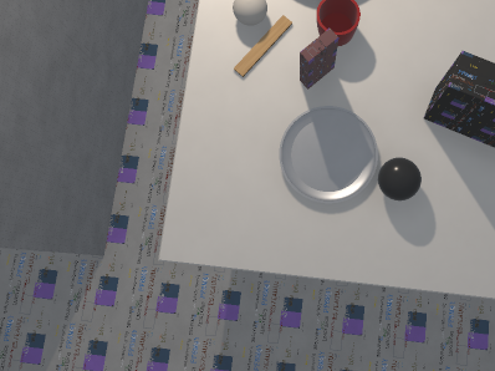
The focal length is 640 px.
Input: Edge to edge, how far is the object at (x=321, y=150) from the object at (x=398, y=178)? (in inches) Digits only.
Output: 0.4
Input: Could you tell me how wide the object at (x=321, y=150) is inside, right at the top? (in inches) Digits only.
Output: 5.9
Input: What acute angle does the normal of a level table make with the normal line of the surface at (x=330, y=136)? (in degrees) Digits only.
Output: 0
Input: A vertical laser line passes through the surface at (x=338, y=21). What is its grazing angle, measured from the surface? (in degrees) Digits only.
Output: 89
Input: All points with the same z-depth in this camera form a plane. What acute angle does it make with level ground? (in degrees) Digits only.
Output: 9
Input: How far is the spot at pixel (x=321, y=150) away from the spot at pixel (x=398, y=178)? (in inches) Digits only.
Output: 5.5
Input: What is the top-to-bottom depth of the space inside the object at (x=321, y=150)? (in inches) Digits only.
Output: 0.4
